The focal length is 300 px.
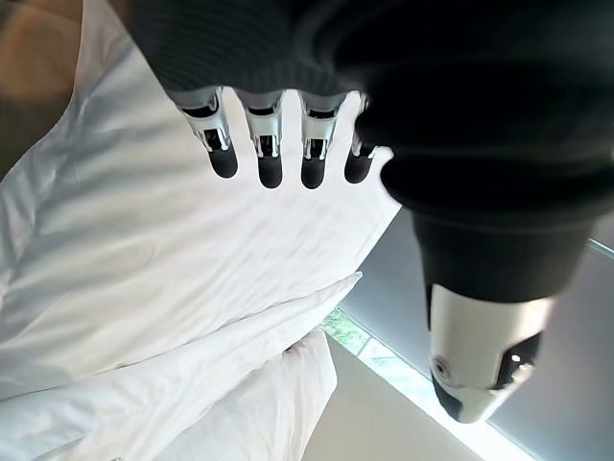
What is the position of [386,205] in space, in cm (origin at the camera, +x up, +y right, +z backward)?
(12.1, 20.8, -85.8)

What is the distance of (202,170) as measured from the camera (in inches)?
10.67

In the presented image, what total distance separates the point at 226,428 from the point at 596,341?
5.001 ft

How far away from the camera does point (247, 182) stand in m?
0.311

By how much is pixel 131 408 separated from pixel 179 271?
0.178 meters

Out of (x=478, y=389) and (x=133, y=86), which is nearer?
(x=478, y=389)

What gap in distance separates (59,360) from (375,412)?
47.70 inches

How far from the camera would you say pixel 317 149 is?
0.155m

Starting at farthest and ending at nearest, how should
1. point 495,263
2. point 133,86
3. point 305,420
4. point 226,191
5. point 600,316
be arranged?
point 600,316 > point 305,420 > point 226,191 > point 133,86 > point 495,263

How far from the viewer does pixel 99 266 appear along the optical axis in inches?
10.66

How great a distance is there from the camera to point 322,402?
989mm

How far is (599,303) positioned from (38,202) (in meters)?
1.781

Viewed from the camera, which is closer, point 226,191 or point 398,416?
point 226,191

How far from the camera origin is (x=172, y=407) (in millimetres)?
407

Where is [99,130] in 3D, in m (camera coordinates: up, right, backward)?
(0.096, -0.175, -0.246)

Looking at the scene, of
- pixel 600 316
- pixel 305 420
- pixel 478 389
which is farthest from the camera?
pixel 600 316

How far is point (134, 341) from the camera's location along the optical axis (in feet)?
1.048

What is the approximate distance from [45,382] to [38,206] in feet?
0.552

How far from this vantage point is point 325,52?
0.058 m

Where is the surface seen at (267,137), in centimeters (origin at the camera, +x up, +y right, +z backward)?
(5.2, -2.2, -14.4)

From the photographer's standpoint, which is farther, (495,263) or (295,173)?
(295,173)

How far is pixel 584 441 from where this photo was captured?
130.5 cm
